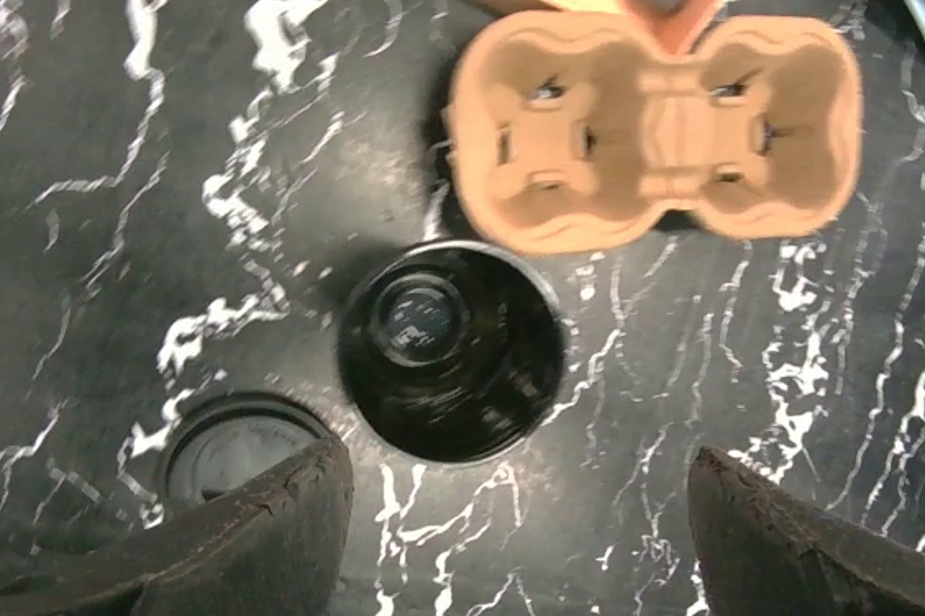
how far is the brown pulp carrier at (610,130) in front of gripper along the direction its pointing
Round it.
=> 23 cm
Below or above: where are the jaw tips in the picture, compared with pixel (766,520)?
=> above
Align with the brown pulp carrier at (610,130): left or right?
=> right
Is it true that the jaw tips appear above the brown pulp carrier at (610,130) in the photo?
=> no
